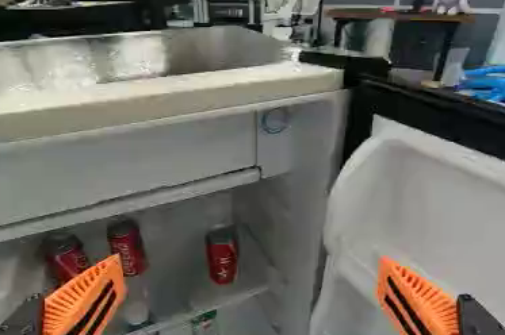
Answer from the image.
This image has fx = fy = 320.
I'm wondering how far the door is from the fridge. 31.0 centimetres
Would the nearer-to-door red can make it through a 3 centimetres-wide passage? No
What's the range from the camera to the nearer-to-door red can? 56.1 centimetres
